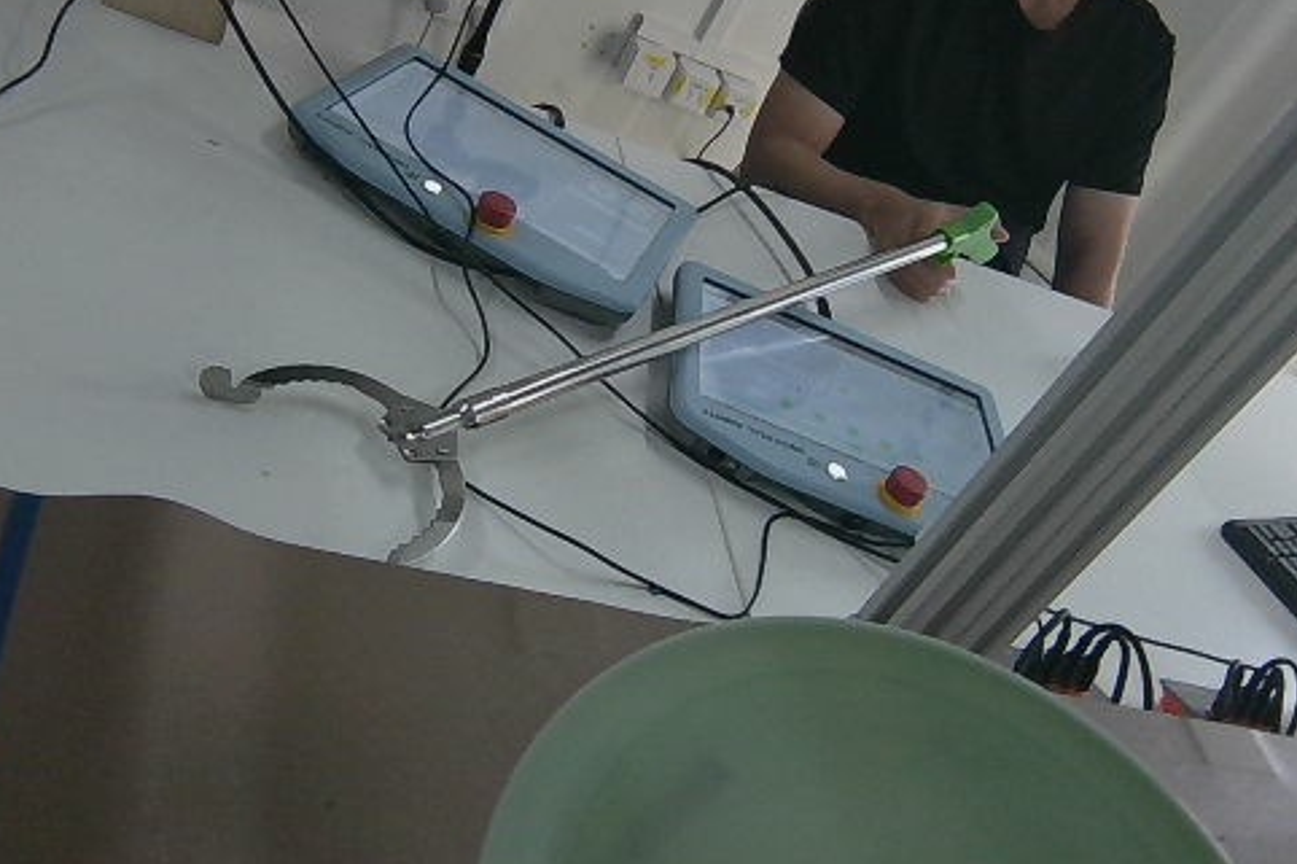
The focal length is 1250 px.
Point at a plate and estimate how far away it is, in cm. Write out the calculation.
Position in the image: (797, 808)
Edges: (499, 808), (1179, 808)
Span in the image = 1179 - 499 = 680 px
Real span: about 16.2 cm
Distance = focal length * real span / span in the image = 1250 * 16.2 / 680 = 29.8 cm
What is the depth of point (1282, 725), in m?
0.865
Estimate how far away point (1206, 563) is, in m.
1.087
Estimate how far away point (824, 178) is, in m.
1.393
